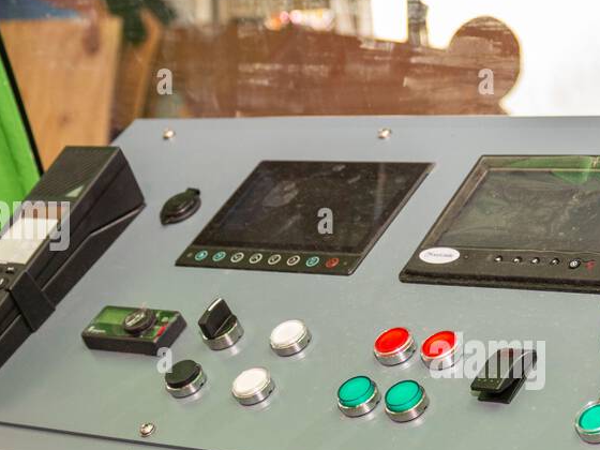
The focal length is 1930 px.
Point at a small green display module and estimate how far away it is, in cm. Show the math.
Position in the image: (133, 329)
Edge pixels: (81, 333), (185, 324)
Size in the image = sqrt((185 - 81)^2 + (333 - 324)^2) = 104 px
True size: about 6.8 cm
Depth = focal length * true size / size in the image = 1930 * 6.8 / 104 = 126.2 cm
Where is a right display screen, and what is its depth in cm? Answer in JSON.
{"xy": [552, 222], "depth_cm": 119.5}
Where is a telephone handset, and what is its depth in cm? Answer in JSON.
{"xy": [1, 319], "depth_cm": 127.8}
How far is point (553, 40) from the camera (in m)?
1.539
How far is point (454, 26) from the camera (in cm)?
159.5
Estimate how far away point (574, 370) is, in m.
1.099
